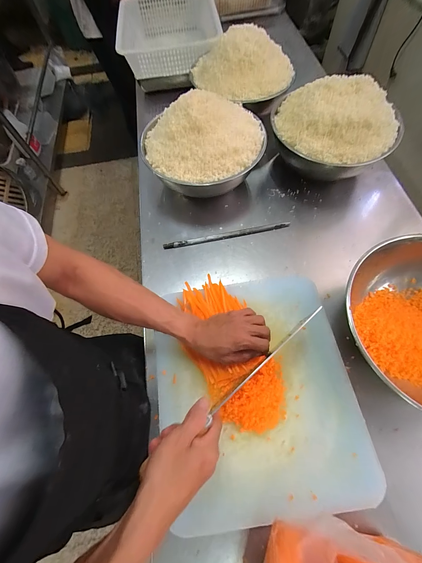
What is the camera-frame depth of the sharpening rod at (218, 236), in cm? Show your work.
Edges: (163, 247), (289, 224)
True size across the view ≈ 32.5 cm
Apparent size = √((289 - 163)² + (247 - 224)²) = 128 px
Focal length ≈ 240 px
Distance from the camera = focal length · true size / apparent size = 240 · 32.5 / 128 = 60.9 cm
